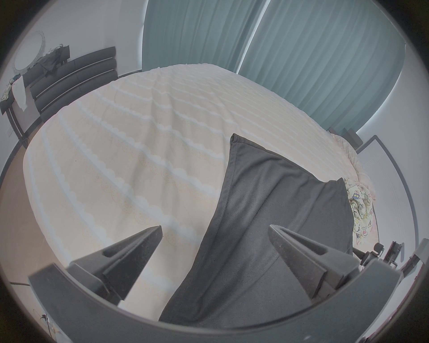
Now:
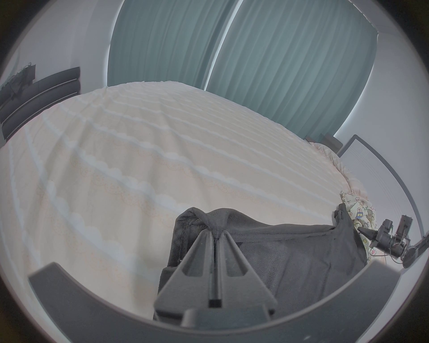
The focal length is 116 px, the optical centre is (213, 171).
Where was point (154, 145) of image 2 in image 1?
[218, 114]
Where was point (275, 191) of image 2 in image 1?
[285, 151]
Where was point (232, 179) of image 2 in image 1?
[261, 138]
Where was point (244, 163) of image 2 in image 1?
[268, 132]
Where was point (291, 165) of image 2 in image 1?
[302, 142]
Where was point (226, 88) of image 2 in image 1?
[257, 73]
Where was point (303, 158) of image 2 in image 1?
[317, 142]
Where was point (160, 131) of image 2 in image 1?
[219, 107]
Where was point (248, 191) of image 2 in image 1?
[269, 145]
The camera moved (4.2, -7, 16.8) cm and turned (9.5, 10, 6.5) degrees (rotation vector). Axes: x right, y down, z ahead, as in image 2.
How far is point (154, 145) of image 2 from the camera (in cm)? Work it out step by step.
In image 1: (218, 114)
Lens distortion: too large to triangulate
Depth ≈ 18.9 cm
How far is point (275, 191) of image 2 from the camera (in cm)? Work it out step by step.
In image 1: (285, 151)
Lens distortion: too large to triangulate
Depth ≈ 21.6 cm
